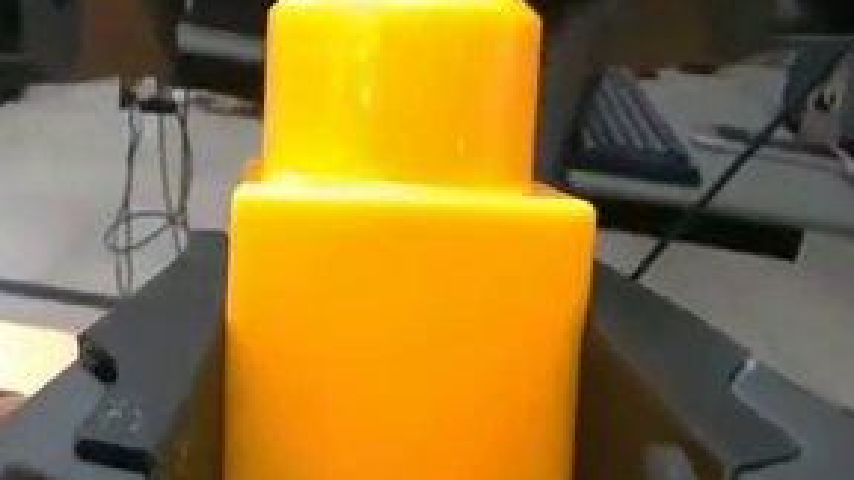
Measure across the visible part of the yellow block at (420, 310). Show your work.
Physical size ≈ 3.2 cm
Opposite edges: (229, 304), (588, 316)
Size in the image = √((588 − 229)² + (316 − 304)²) = 359 px
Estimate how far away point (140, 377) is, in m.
0.071
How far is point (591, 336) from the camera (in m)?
0.083
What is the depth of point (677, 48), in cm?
16.8
